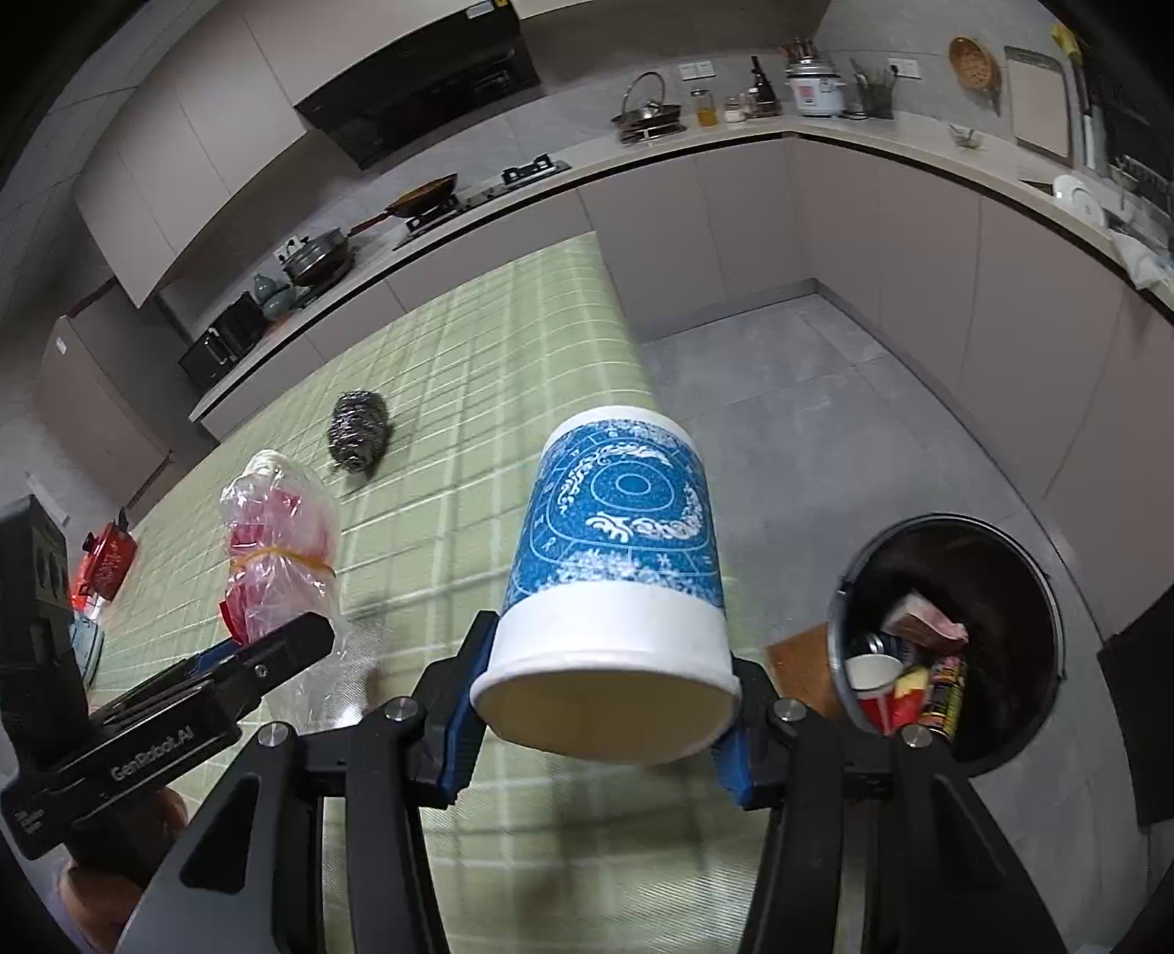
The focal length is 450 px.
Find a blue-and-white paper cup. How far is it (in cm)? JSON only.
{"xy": [609, 660], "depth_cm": 7.0}
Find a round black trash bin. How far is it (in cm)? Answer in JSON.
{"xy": [963, 564], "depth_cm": 34.1}
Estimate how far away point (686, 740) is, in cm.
8.3
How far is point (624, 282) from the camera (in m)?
1.615
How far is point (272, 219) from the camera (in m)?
1.468
